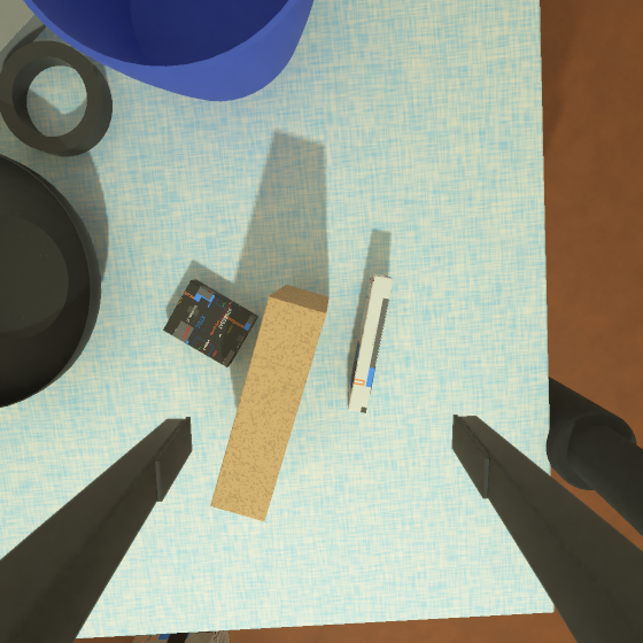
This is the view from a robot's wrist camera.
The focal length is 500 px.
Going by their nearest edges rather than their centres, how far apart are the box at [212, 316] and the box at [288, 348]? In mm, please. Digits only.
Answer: 20
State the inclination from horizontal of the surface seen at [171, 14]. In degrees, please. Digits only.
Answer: 0
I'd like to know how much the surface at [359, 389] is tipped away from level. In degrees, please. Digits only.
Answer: 1
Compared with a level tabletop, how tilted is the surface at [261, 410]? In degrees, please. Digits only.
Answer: 0
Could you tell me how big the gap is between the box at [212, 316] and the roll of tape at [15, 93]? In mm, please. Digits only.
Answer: 174
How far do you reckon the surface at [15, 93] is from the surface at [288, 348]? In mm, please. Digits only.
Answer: 392
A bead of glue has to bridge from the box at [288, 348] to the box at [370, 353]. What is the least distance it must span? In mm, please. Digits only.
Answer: 40
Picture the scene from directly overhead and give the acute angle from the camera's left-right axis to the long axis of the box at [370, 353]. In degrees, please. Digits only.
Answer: 80
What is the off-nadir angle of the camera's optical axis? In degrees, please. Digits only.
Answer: 8
